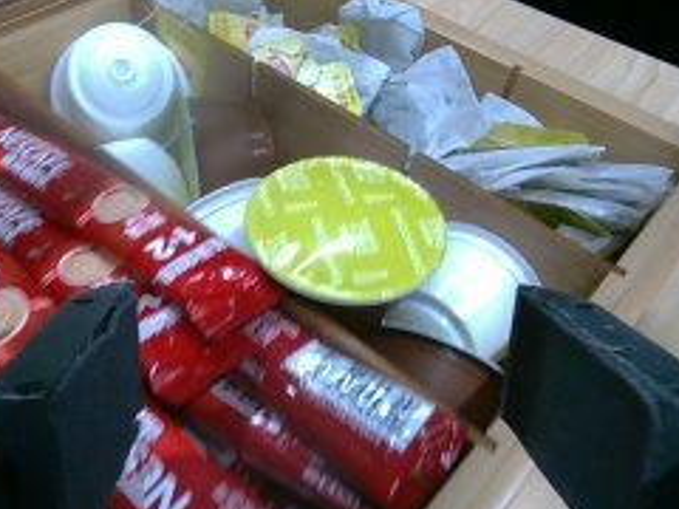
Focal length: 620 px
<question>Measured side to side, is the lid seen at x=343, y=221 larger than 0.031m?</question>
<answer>Yes</answer>
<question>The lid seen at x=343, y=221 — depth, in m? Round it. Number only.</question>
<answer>0.16</answer>
